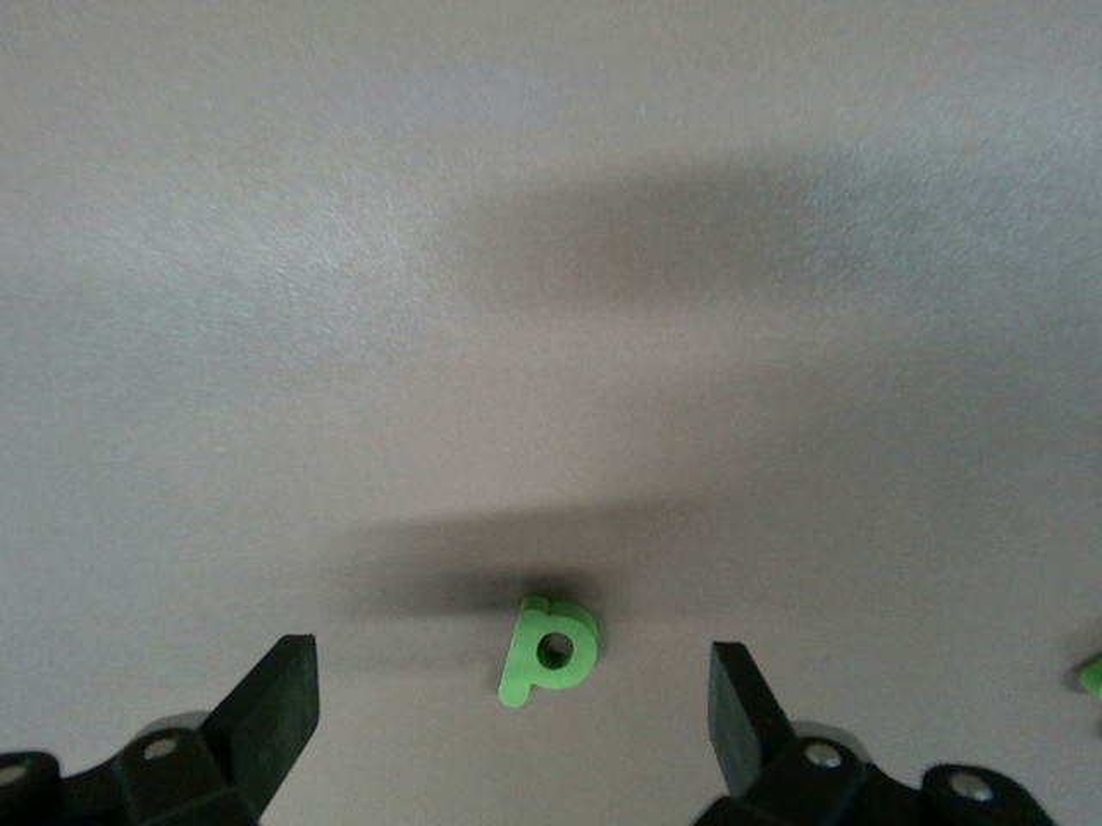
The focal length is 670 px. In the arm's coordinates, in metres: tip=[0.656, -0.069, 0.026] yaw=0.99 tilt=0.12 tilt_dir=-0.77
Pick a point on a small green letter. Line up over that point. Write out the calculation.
Small green letter: pixel (541, 663)
Where the gripper would land: (521, 624)
Offset right in the picture ≈ 0.005 m
Offset up in the picture ≈ -0.013 m
Picture right, in the arm's axes = (cos(yaw), sin(yaw)) = (cos(0.99), sin(0.99)) = (0.549, 0.836)
Picture up, in the arm's axes = (-sin(yaw), cos(yaw)) = (-0.836, 0.549)
Move = offset right × picture right + offset up × picture up = 0.005 × (0.549, 0.836) + (-0.013) × (-0.836, 0.549) = (0.014, -0.003) m
Target = tip + move = (0.656, -0.069) + (0.014, -0.003) = (0.670, -0.072) m
Distance to move = √(0.014² + (-0.003)²) = 0.014 m
Lined up before moving (within 0.02 m)? 0.014 < 0.02, so yes
